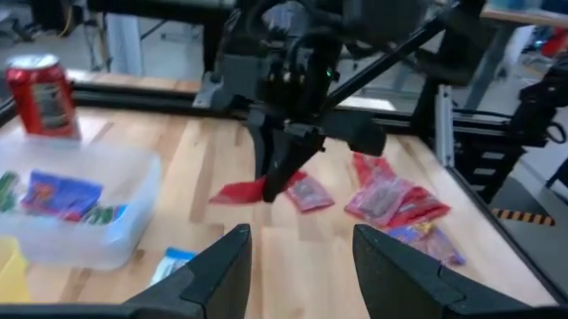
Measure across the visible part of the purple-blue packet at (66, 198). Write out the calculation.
Actual size ≈ 6.8 cm
Endpoints: (28, 190), (94, 204)
Apparent size = √((94 − 28)² + (204 − 190)²) = 67 px
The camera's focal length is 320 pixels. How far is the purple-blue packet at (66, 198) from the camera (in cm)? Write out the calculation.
Depth = focal length × actual size / apparent size = 320 × 6.8 / 67 = 32.5 cm
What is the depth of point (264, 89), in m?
0.254
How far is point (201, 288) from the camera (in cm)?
6.4
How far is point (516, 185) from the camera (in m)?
2.170
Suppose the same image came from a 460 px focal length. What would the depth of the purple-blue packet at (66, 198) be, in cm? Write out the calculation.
Depth = focal length × actual size / apparent size = 460 × 6.8 / 67 = 46.7 cm
